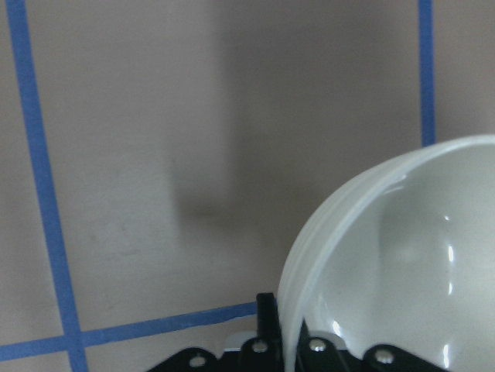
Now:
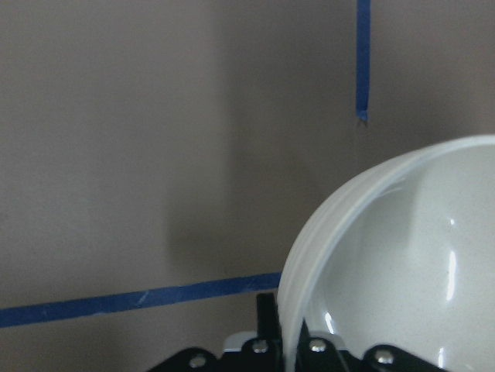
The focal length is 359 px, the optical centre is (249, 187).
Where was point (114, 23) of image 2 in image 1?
out of view
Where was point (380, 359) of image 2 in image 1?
on the gripper
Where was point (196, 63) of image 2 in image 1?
out of view
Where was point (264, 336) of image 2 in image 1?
on the gripper
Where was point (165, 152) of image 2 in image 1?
out of view
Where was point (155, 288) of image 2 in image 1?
out of view
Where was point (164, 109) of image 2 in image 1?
out of view
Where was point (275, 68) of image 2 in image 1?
out of view
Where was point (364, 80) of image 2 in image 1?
out of view
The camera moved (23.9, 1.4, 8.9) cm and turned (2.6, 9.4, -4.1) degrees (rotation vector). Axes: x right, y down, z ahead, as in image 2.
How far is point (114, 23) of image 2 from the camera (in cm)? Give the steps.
Match in image 1: out of view, so can't triangulate
Depth by eye ≈ 18.7 cm
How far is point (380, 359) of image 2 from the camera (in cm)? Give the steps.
Match in image 1: it moves with the camera, so can't triangulate
Depth by eye ≈ 10.3 cm
